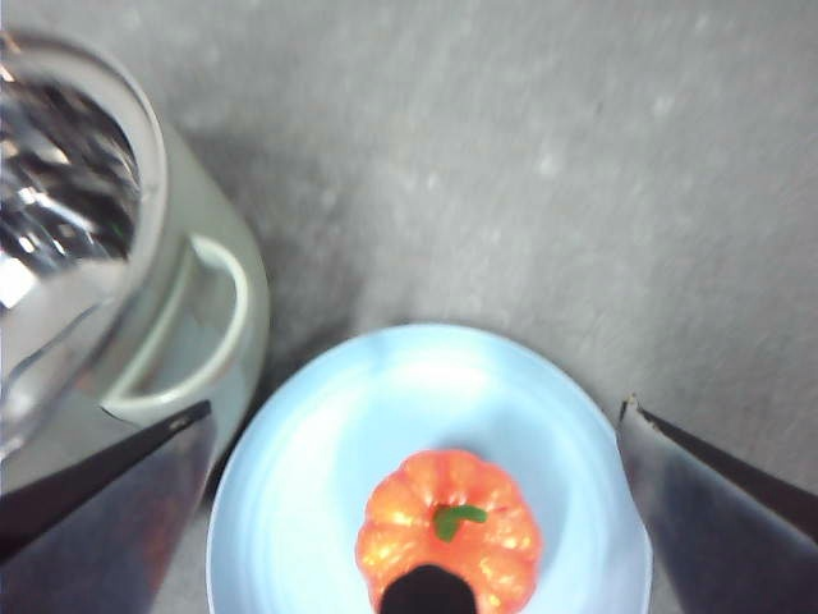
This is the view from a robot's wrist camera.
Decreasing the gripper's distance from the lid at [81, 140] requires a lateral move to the left.
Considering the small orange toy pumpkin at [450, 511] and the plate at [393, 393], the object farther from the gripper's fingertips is the plate.
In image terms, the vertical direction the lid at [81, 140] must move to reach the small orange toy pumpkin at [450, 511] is down.
